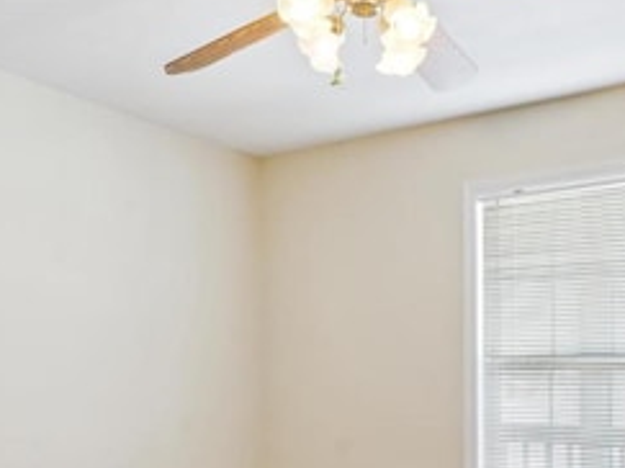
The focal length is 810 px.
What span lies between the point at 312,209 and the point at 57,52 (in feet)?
5.41

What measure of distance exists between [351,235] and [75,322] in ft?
4.86

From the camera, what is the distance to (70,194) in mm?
3679

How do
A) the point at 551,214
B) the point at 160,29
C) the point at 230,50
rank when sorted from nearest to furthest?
the point at 230,50 → the point at 160,29 → the point at 551,214

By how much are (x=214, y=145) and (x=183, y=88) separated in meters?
0.85

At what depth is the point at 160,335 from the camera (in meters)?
3.99

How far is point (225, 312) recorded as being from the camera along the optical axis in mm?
4376

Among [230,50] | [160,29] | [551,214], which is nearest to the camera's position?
[230,50]

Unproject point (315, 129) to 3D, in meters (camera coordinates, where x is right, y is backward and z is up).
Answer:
(0.02, -4.20, 0.50)

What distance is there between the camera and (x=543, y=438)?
11.7ft

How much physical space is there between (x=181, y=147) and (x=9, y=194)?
1.05 metres

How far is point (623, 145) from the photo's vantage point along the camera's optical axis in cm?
349

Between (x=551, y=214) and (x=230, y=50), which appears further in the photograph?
(x=551, y=214)

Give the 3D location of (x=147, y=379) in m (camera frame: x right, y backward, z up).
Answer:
(-0.79, -3.89, -0.71)

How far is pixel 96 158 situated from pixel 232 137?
2.59 feet

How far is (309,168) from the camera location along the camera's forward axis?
179 inches

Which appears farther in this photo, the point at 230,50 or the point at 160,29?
the point at 160,29

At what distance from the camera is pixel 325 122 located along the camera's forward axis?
4.06 meters

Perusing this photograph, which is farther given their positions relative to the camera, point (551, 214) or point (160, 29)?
point (551, 214)

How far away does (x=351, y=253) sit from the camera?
14.1ft

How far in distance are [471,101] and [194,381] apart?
6.34 ft

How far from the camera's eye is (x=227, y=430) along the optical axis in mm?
4280

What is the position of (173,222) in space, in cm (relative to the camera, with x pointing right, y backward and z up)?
(-69, -415, 4)
